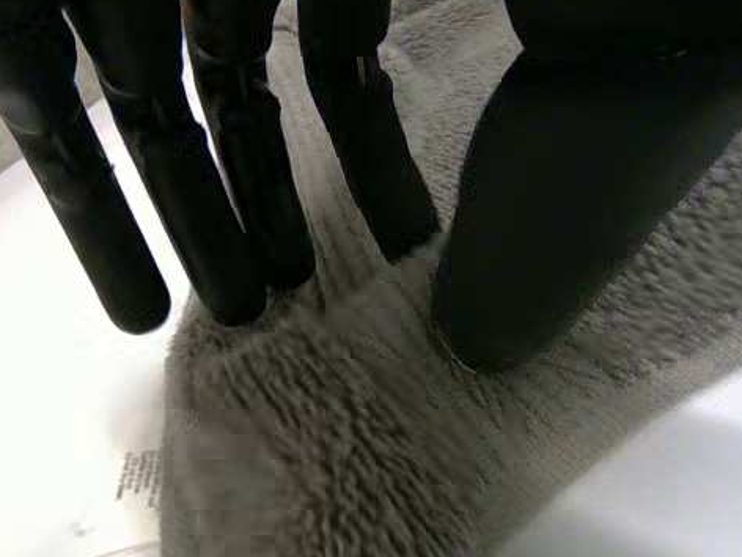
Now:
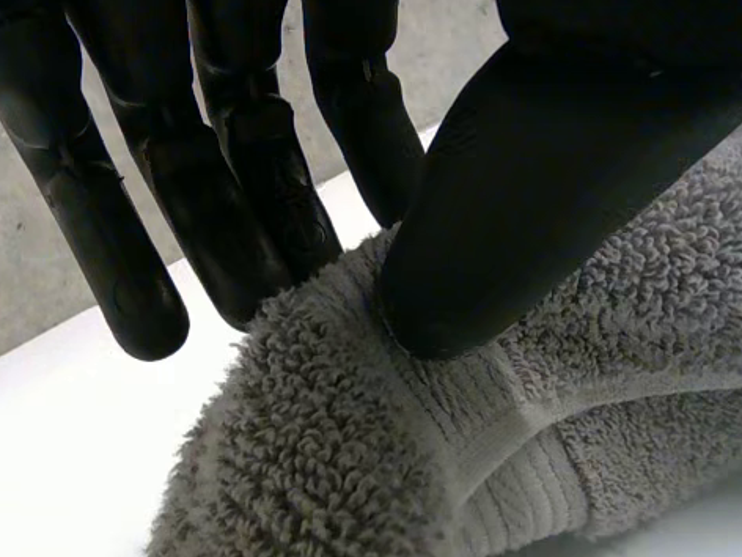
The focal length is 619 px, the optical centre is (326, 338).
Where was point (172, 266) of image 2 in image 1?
hidden
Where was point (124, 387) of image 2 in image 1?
[6, 248]
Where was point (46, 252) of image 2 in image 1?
out of view
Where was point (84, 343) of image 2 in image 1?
out of view
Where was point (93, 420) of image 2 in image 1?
out of view
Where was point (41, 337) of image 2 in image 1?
out of view
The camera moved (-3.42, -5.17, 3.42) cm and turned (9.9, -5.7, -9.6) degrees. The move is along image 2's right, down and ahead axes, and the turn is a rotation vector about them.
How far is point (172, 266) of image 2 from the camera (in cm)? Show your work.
Same point in image 1: hidden, so can't triangulate
Depth: about 64.9 cm
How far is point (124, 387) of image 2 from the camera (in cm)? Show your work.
Same point in image 1: (6, 248)
Lens distortion: small
Without the rotation = (6, 248) rotated by (-9.9, 5.7, 9.6) degrees = (94, 313)
Disparity in y = 313 - 387 = -74 px
Pixels from centre = 313 - 338 = -25 px
Depth = (focal length * move down - pixels from centre * move ahead) / disparity = (619 * (-5.17) - (-25) * 3.42) / (-74) = (-3200.23 - (-85.5)) / (-74) = -3114.73 / (-74) = 42.1 cm
